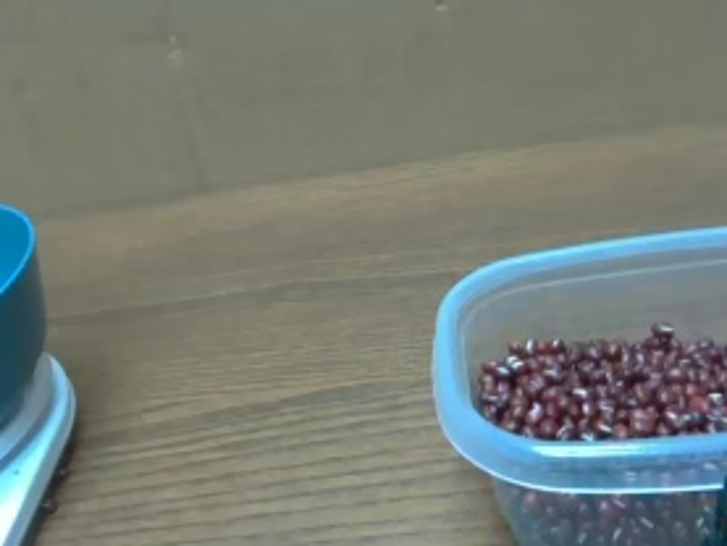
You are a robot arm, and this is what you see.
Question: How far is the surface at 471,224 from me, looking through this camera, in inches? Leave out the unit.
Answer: 20.9

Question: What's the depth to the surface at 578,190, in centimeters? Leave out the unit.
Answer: 54.6

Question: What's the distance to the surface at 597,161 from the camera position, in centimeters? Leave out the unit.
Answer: 57.4

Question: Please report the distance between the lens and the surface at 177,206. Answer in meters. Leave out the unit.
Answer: 0.633

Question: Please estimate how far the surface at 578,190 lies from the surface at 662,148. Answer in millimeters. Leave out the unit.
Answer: 73

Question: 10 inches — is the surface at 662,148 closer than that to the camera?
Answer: no

